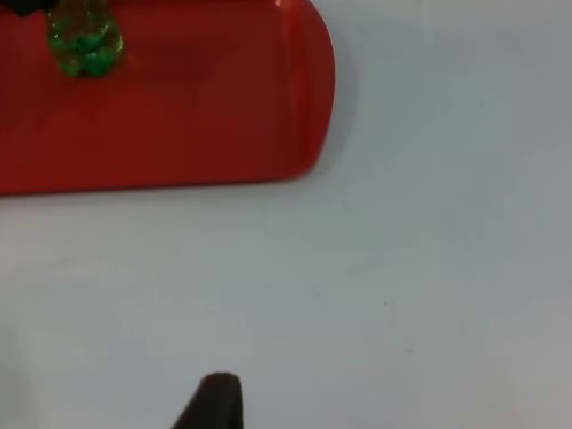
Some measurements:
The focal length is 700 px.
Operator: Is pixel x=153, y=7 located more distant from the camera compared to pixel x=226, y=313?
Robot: yes
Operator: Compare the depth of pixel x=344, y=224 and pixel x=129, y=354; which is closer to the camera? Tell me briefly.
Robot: Going with pixel x=129, y=354.
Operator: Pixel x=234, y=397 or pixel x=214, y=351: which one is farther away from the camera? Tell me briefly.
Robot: Probably pixel x=214, y=351.
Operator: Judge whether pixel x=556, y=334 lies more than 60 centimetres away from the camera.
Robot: no
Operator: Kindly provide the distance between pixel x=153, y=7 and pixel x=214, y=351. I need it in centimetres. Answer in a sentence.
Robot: My estimate is 38.4 centimetres.
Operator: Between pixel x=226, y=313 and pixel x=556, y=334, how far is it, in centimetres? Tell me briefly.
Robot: Around 20.9 centimetres.
